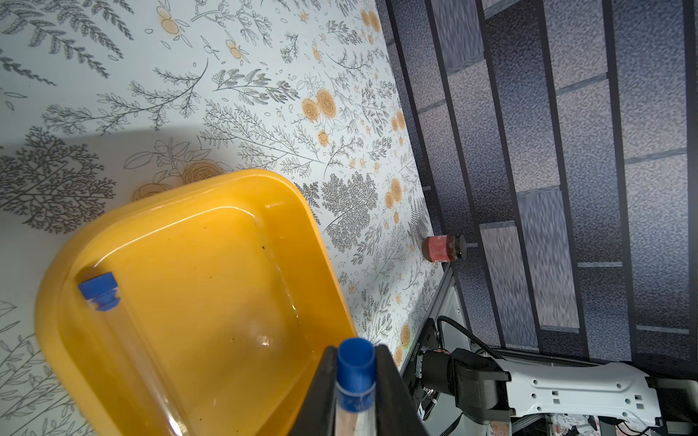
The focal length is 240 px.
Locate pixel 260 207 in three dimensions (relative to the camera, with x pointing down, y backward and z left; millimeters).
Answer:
(-8, -240, 91)

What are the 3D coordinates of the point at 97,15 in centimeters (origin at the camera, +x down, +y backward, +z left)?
(-13.4, -17.4, 18.2)

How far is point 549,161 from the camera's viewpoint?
1.686ft

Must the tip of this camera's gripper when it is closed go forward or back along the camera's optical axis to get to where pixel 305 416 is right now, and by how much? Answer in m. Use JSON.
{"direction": "back", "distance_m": 0.034}

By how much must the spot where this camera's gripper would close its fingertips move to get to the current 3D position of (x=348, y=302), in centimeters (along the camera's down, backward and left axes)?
(6.4, -25.4, 0.6)

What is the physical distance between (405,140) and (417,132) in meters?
0.090

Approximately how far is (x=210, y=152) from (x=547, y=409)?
1.800 ft

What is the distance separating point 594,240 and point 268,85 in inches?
26.83

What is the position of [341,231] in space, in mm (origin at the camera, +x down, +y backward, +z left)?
(21, -356, 15)

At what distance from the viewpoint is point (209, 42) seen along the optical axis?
0.236m

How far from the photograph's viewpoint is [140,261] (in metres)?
0.174

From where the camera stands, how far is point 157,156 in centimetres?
19.3

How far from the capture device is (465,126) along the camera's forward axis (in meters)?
0.574

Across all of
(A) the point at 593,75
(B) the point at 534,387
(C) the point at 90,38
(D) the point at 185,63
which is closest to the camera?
(C) the point at 90,38

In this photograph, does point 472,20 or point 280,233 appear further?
point 472,20

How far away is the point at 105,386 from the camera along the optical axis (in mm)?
143

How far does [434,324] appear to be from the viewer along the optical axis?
55.3cm

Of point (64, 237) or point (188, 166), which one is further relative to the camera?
point (188, 166)

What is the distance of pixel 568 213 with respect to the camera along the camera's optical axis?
0.528 metres

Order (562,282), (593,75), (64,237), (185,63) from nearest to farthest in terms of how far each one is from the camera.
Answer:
(64,237), (185,63), (593,75), (562,282)

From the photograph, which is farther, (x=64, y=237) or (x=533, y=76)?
(x=533, y=76)

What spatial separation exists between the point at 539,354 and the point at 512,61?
2.279 ft

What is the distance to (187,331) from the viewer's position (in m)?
0.191

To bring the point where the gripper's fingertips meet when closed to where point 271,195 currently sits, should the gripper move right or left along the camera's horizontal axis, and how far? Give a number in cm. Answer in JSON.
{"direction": "left", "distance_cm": 7.3}

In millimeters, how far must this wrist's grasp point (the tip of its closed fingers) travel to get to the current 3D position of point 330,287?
147

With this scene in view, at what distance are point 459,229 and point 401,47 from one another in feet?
1.494

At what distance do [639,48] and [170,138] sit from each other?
684mm
